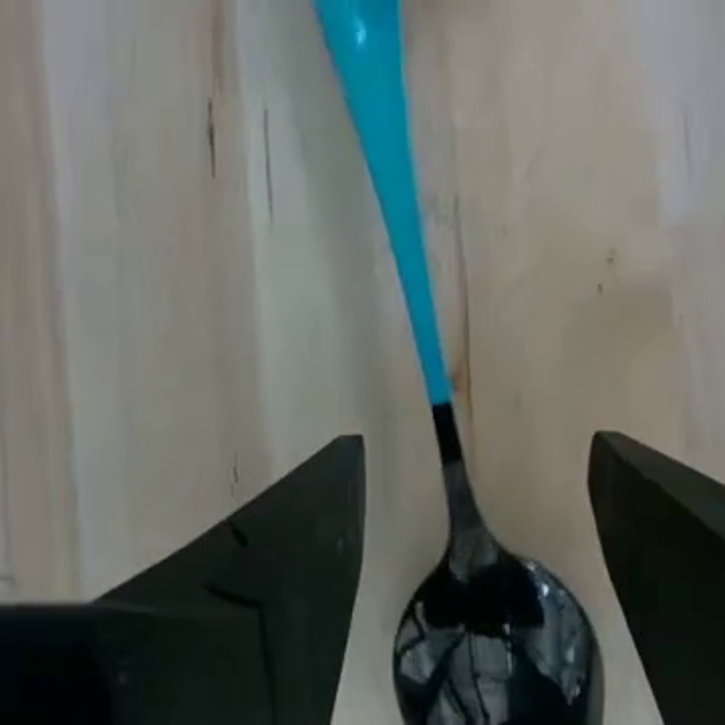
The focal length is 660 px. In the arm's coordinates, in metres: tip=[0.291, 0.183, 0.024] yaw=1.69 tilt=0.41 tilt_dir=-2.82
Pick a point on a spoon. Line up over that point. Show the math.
Spoon: pixel (494, 647)
Going straight down, the gripper lands at: (490, 454)
Error right in the image: about 0.001 m
Error up in the image: about -0.036 m
Image right, in the arm's axes = (cos(yaw), sin(yaw)) = (cos(1.69), sin(1.69)) = (-0.119, 0.993)
Image up, in the arm's axes = (-sin(yaw), cos(yaw)) = (-0.993, -0.119)
Move = error right * image right + error up * image up = 0.001 * (-0.119, 0.993) + (-0.036) * (-0.993, -0.119) = (0.036, 0.005) m
New position = tip + move = (0.291, 0.183) + (0.036, 0.005) = (0.327, 0.188) m
Length of the move = sqrt(0.036^2 + 0.005^2) = 0.036 m
Lined up before moving (within 0.02 m)? 0.036 >= 0.02, so no
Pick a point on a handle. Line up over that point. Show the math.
Handle: pixel (363, 63)
Going straight down, the gripper lands at: (490, 454)
Error right in the image: about -0.027 m
Error up in the image: about 0.086 m
Image right, in the arm's axes = (cos(yaw), sin(yaw)) = (cos(1.69), sin(1.69)) = (-0.119, 0.993)
Image up, in the arm's axes = (-sin(yaw), cos(yaw)) = (-0.993, -0.119)
Move = error right * image right + error up * image up = -0.027 * (-0.119, 0.993) + 0.086 * (-0.993, -0.119) = (-0.082, -0.037) m
New position = tip + move = (0.291, 0.183) + (-0.082, -0.037) = (0.209, 0.146) m
Length of the move = sqrt((-0.082)^2 + (-0.037)^2) = 0.090 m
Lined up before moving (within 0.02 m)? 0.090 >= 0.02, so no
